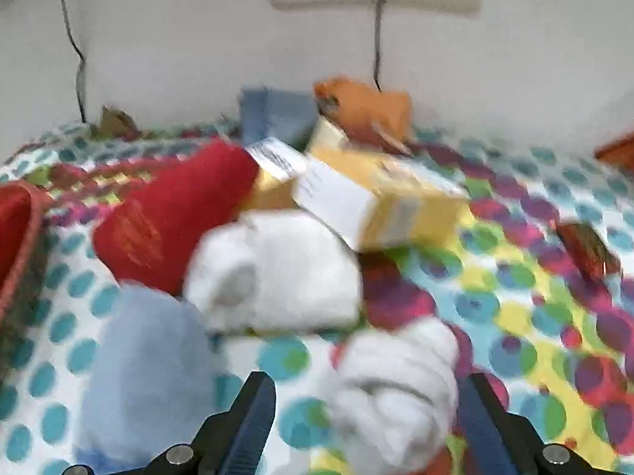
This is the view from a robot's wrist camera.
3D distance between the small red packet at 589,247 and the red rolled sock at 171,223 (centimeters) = 23.1
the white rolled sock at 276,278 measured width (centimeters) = 5.6
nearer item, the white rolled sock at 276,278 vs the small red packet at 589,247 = white rolled sock
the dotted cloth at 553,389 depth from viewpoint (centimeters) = 16.1
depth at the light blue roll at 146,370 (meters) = 0.131
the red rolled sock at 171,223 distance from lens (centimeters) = 16.8
